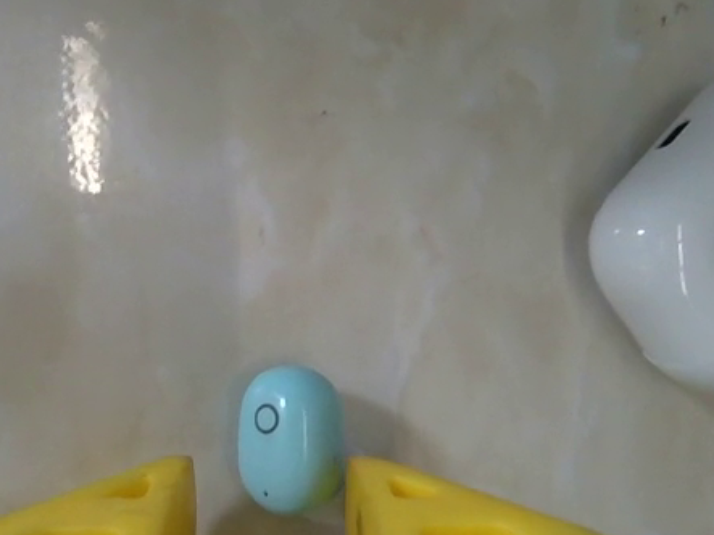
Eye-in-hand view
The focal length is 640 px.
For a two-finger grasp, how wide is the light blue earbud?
Something like 1.6 centimeters.
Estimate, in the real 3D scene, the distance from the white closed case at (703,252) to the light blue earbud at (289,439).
About 7.7 centimeters apart.
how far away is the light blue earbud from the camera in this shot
It's 9.1 centimeters away.
